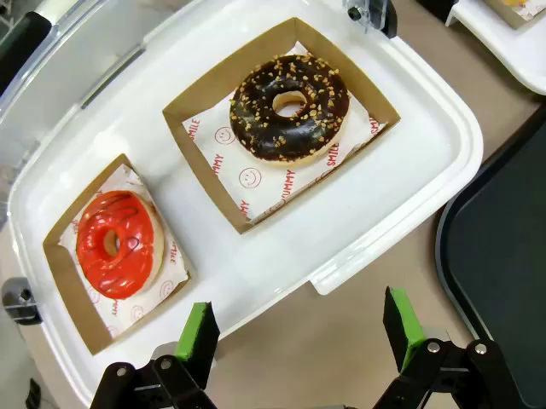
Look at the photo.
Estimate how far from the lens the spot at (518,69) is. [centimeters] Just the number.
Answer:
19.2
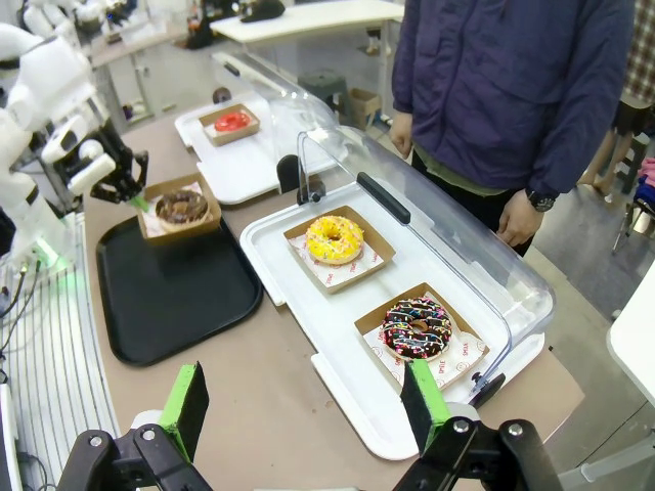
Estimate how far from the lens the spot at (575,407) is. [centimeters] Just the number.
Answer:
41.6
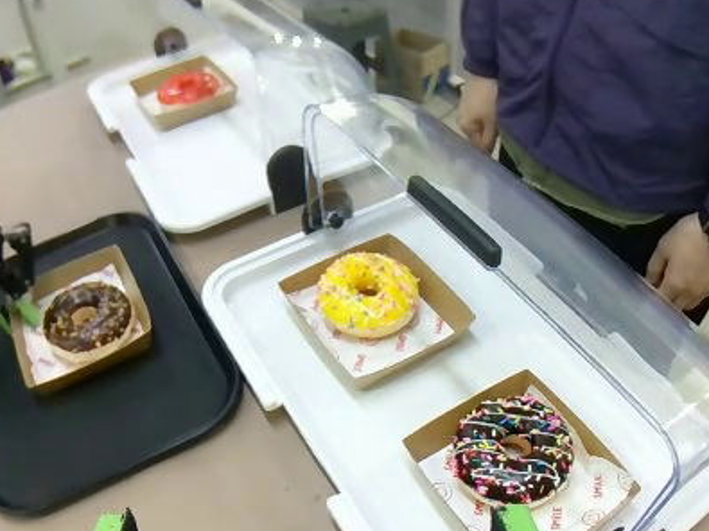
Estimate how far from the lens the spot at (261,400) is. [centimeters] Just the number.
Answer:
52.8
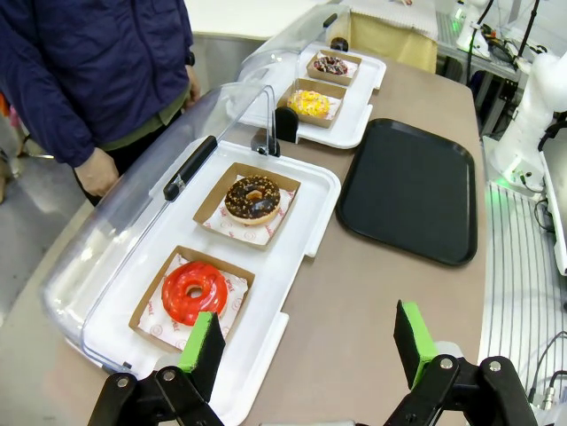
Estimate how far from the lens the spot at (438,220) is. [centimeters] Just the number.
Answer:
54.5
